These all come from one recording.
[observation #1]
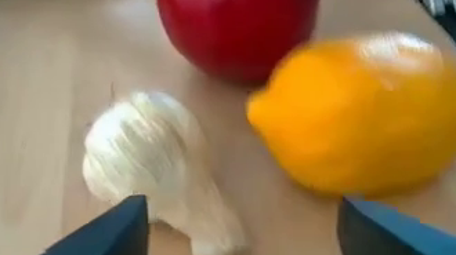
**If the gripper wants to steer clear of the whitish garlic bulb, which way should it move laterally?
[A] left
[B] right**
[B]

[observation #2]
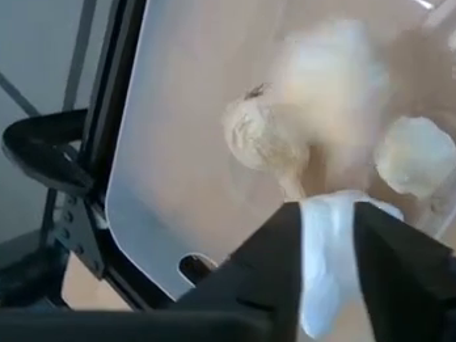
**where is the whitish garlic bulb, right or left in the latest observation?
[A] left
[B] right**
[B]

